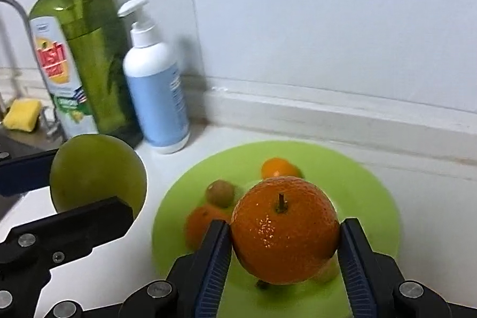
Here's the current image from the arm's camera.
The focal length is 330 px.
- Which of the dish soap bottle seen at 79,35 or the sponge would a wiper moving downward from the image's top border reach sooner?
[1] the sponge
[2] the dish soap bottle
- 2
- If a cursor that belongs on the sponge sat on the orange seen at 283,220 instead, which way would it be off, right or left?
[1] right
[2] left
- 1
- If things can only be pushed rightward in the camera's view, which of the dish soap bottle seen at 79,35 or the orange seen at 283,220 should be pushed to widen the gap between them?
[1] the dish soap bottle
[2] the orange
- 2
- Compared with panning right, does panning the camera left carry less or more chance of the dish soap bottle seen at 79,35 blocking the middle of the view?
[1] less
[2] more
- 2
